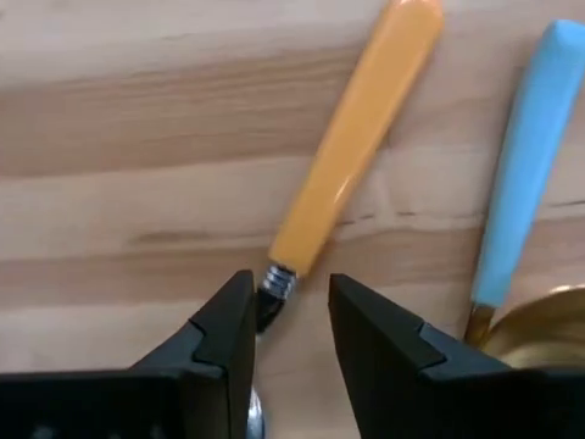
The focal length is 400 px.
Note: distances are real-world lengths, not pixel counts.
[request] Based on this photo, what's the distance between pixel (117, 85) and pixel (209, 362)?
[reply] around 10.7 cm
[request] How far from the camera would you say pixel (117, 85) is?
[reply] around 12.8 cm
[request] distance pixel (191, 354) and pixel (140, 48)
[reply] around 11.0 cm
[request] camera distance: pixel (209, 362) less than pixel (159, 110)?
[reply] yep
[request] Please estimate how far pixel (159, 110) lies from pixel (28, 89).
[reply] around 4.6 cm
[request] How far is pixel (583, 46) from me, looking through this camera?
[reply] around 12.2 cm
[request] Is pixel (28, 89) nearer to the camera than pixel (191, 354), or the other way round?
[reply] pixel (191, 354)
